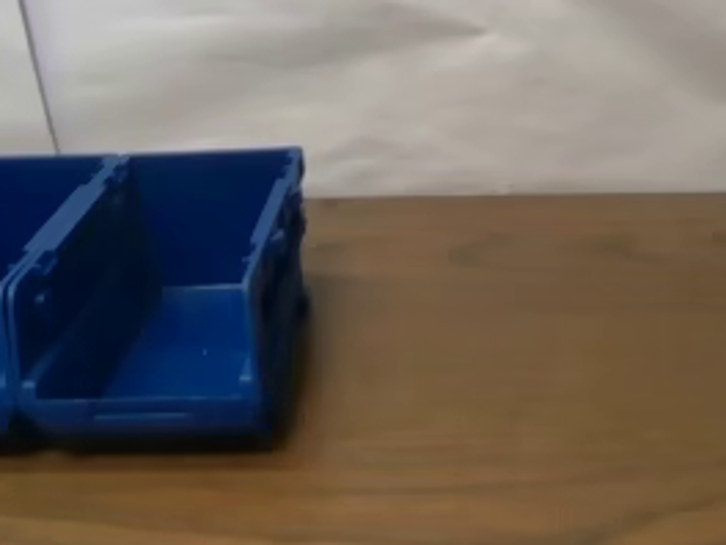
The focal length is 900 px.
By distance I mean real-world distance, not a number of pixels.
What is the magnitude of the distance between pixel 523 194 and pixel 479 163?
0.127 feet

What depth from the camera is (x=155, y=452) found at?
39.9 cm

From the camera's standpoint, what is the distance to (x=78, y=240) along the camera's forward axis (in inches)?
16.50

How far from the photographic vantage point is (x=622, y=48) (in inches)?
22.09

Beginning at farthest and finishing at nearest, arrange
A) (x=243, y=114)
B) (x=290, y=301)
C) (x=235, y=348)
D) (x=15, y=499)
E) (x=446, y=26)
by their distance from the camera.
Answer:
1. (x=243, y=114)
2. (x=446, y=26)
3. (x=235, y=348)
4. (x=290, y=301)
5. (x=15, y=499)

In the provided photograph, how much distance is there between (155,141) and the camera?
2.031 feet

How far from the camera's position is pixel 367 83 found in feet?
1.92

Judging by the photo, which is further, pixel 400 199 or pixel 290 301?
pixel 400 199

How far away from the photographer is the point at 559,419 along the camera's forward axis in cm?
39.7

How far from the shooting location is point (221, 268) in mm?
518

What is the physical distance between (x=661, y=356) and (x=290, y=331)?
0.599 ft

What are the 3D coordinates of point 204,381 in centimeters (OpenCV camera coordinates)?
(-7.5, 5.3, 44.1)

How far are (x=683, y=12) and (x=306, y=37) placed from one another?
23.4 cm

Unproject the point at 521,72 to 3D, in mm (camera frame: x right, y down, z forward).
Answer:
(102, -127, 574)

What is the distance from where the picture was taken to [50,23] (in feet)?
1.93

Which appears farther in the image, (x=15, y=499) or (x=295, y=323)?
(x=295, y=323)

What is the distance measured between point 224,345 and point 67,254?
0.307ft

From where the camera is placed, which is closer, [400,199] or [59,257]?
[59,257]

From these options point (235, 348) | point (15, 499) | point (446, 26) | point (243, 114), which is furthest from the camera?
point (243, 114)

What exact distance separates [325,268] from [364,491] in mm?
199

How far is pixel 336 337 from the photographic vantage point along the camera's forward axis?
0.47 metres

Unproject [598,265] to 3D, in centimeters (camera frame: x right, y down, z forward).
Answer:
(14.0, -0.4, 52.5)

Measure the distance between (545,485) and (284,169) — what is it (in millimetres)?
200
